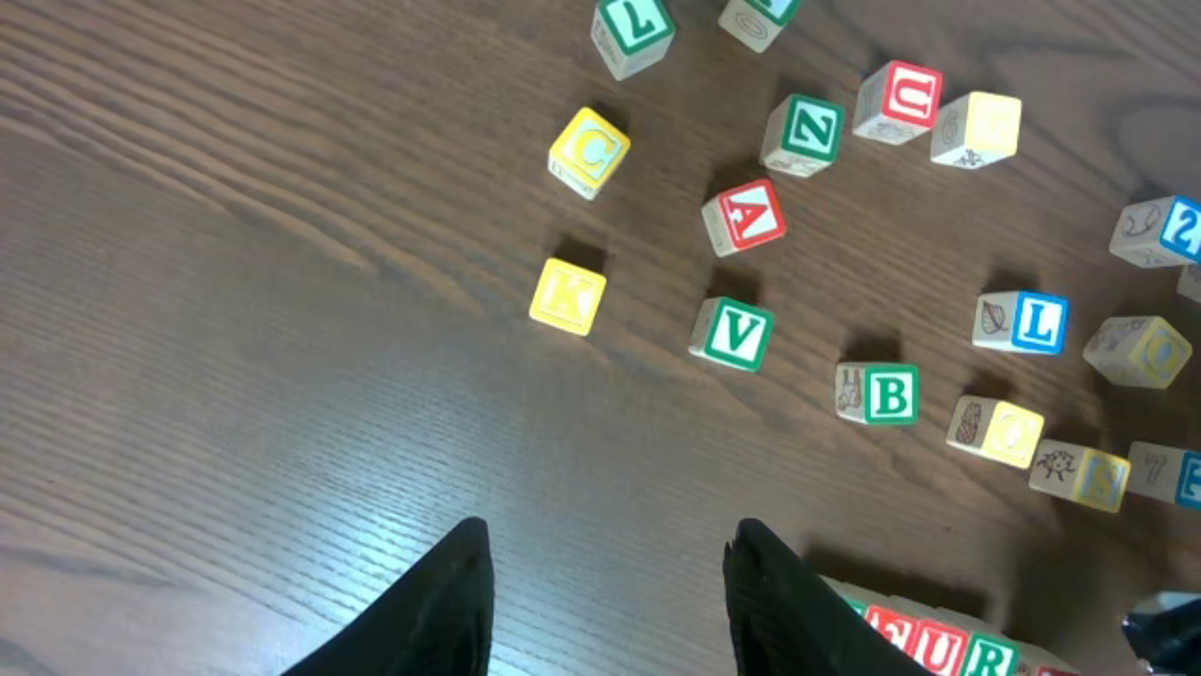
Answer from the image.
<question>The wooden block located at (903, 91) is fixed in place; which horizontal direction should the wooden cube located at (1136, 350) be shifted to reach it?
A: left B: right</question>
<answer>A</answer>
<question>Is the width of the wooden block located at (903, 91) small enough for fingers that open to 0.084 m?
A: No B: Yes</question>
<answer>B</answer>
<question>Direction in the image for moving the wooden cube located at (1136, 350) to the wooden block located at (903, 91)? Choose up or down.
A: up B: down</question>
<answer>A</answer>
